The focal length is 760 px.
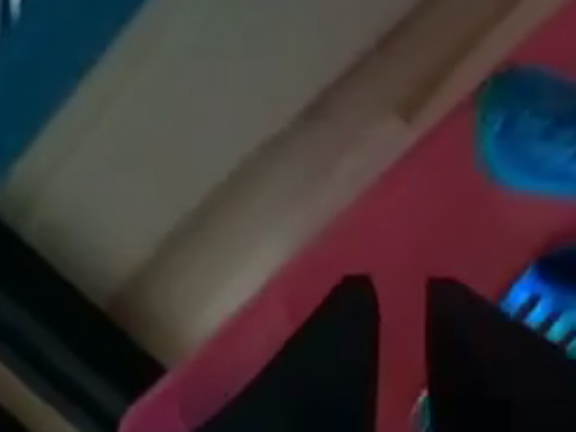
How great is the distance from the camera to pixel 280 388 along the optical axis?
7.1 centimetres

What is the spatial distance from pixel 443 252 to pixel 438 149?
0.086 ft

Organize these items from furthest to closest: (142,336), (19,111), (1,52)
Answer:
(142,336)
(19,111)
(1,52)

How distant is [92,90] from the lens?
0.200 metres

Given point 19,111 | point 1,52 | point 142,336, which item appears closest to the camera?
point 1,52

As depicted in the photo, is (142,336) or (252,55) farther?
(142,336)

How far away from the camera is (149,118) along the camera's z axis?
0.199m

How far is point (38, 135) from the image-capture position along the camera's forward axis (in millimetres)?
208

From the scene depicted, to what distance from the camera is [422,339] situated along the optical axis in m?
0.193

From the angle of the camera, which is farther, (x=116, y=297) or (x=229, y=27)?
(x=116, y=297)

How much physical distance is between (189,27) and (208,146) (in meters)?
0.030

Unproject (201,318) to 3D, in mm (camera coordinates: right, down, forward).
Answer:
(-24, 28, 215)

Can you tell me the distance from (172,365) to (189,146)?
66 millimetres

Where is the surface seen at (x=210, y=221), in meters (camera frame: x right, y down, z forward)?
(-0.020, 0.001, 0.204)

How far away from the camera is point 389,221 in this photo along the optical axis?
0.609 ft

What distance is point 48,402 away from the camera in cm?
21.5

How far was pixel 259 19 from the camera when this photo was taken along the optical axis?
0.596 feet

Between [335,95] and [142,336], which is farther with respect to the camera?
[142,336]

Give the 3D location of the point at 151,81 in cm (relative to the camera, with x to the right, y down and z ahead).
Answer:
(-3.4, -3.4, 19.5)

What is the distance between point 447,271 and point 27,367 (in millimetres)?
117

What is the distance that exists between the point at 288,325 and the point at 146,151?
0.191ft

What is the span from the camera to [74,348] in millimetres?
211

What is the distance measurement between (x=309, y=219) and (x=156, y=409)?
0.069 m
